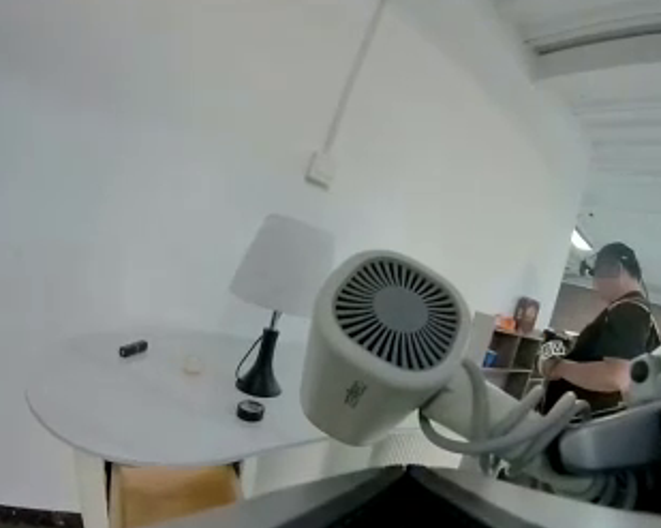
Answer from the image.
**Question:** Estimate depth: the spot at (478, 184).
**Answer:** 143.7 centimeters

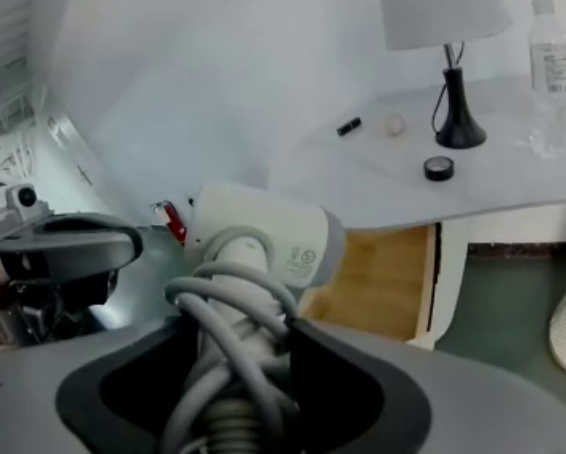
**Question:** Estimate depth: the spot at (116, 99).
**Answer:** 129.1 centimeters

